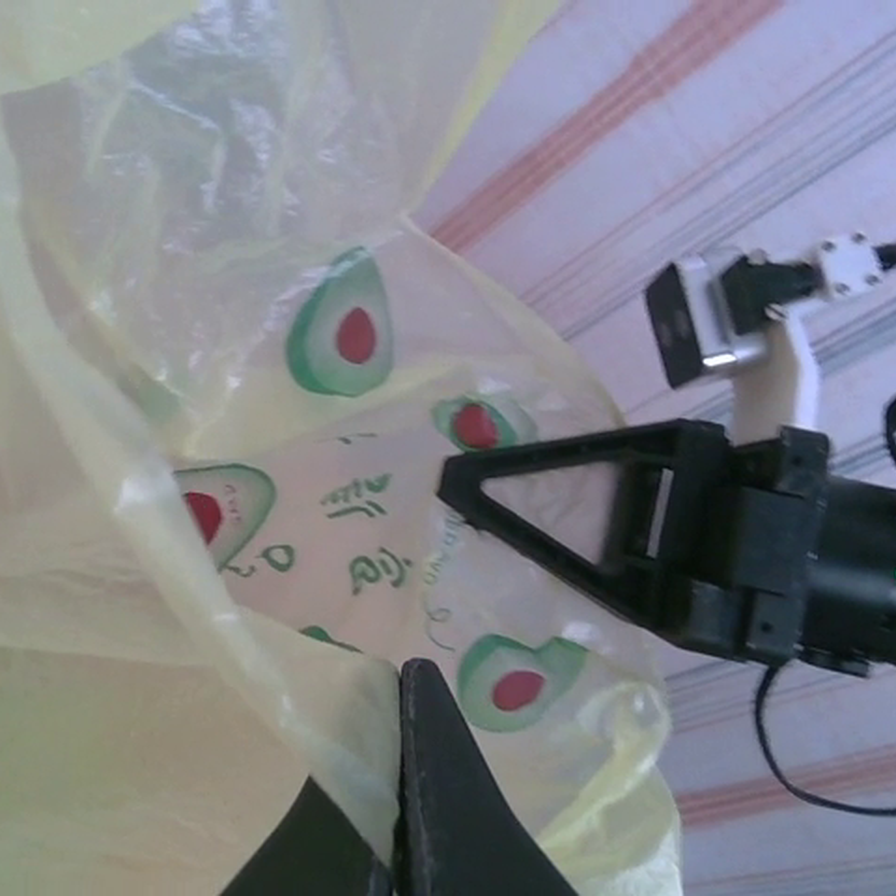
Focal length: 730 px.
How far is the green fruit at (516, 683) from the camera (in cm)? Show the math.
Physical span: about 3.5 cm
Edge pixels: (457, 681), (569, 685)
Span in the image = sqrt((569 - 457)^2 + (685 - 681)^2) = 112 px
Distance = focal length * physical span / span in the image = 730 * 3.5 / 112 = 22.8 cm
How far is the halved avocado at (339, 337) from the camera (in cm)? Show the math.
Physical span: about 4.8 cm
Edge pixels: (339, 258), (339, 394)
Span in the image = 394 - 258 = 136 px
Distance = focal length * physical span / span in the image = 730 * 4.8 / 136 = 25.8 cm
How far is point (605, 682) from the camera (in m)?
0.222
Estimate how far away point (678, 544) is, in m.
0.209
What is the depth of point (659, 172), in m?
0.503
